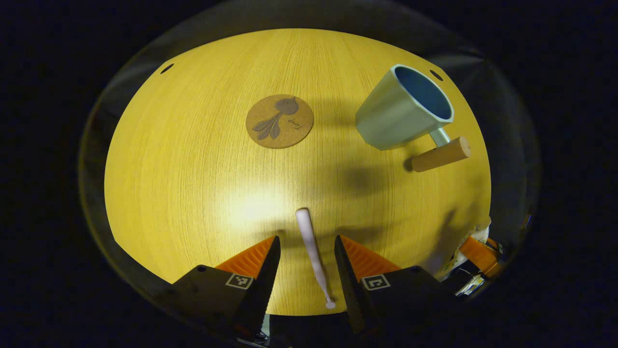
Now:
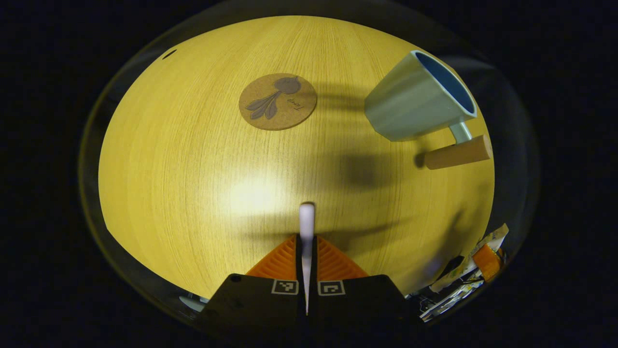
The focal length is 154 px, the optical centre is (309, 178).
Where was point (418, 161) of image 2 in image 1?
[407, 165]
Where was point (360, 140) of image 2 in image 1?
[354, 152]
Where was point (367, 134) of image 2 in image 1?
[359, 145]
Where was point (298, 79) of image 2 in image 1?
[295, 99]
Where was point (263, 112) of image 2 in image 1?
[268, 132]
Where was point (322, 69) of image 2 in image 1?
[316, 88]
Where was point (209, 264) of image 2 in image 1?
hidden
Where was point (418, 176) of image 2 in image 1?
[408, 179]
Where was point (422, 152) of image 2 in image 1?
[410, 157]
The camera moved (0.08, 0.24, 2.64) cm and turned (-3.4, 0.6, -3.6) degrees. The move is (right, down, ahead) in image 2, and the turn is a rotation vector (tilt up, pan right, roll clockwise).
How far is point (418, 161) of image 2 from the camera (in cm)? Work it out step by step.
Same point in image 1: (407, 165)
Lens distortion: too large to triangulate
Depth by eye ≈ 16.3 cm
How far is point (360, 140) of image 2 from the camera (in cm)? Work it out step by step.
Same point in image 1: (354, 152)
Lens distortion: too large to triangulate
Depth by eye ≈ 15.4 cm
